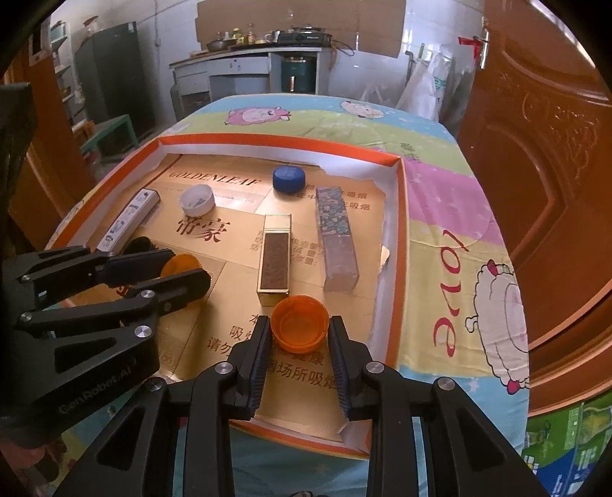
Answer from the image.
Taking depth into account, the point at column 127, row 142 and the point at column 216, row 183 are 258.6 centimeters apart.
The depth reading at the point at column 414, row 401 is 6.3 centimeters.
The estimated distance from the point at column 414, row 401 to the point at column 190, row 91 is 213.3 centimeters.
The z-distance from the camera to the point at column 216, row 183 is 21.1 centimeters.
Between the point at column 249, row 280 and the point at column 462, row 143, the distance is 96.4 centimeters.
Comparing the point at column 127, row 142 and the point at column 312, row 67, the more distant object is the point at column 127, row 142.
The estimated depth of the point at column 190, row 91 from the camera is 136.6 centimeters.
